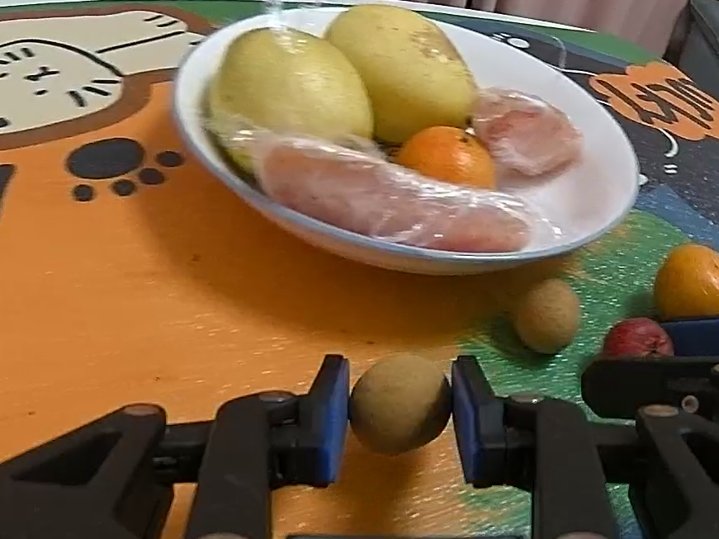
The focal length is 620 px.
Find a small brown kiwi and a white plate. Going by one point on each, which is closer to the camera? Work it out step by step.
Small brown kiwi: at (402, 394), depth ≈ 13.4 cm
White plate: at (590, 197), depth ≈ 25.5 cm
Compare the depths: 13.4 < 25.5
Closer: small brown kiwi
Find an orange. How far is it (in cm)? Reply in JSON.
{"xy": [700, 283], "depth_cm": 21.6}
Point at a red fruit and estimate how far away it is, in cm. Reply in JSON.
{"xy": [636, 335], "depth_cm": 19.6}
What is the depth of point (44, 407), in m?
0.156
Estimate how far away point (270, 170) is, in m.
0.186
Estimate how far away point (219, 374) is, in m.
0.182
